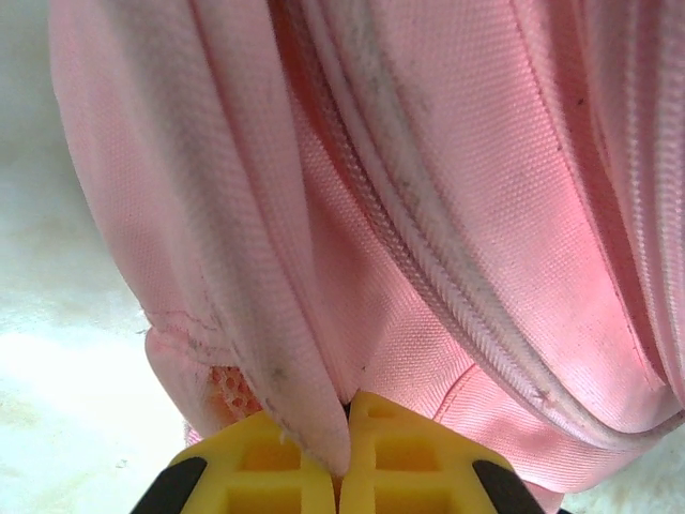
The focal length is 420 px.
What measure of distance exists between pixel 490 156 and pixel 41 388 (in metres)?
0.14

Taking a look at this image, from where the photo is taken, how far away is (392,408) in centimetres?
8.1

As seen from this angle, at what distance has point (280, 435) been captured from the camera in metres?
0.07

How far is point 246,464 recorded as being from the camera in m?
0.07

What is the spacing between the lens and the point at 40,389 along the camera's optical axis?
0.428ft

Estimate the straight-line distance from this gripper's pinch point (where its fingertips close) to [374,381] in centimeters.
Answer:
1.1

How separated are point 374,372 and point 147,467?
0.11 meters

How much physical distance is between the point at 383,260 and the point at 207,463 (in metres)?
0.05

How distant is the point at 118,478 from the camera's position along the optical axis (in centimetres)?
14.9

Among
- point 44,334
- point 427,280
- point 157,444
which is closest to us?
point 427,280

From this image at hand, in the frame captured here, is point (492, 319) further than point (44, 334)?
No

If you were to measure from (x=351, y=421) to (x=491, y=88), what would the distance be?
0.208 feet

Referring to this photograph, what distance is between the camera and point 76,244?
12.6cm

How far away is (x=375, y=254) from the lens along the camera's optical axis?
85mm

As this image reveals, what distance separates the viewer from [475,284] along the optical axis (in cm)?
8.3

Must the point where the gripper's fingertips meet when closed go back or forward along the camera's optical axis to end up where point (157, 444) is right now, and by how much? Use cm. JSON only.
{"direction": "forward", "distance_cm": 5.9}

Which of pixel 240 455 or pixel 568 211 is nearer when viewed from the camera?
pixel 240 455

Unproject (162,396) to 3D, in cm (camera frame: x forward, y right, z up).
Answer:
(14.9, -6.2, -4.8)

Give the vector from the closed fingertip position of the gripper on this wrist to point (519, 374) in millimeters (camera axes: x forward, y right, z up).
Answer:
(1, 41, 8)

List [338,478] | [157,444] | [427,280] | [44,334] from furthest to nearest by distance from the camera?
[157,444], [44,334], [427,280], [338,478]

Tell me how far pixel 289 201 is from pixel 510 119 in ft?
0.14

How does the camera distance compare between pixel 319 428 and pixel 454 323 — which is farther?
pixel 454 323

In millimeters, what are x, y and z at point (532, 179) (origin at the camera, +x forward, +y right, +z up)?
(82, 38, 16)

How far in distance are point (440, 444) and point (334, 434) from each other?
17mm

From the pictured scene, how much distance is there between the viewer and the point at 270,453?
72 mm

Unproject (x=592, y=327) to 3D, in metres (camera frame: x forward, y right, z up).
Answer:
(0.102, 0.063, -0.016)

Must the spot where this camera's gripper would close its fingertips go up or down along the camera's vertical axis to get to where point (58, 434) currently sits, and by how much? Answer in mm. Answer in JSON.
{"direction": "down", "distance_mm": 22}
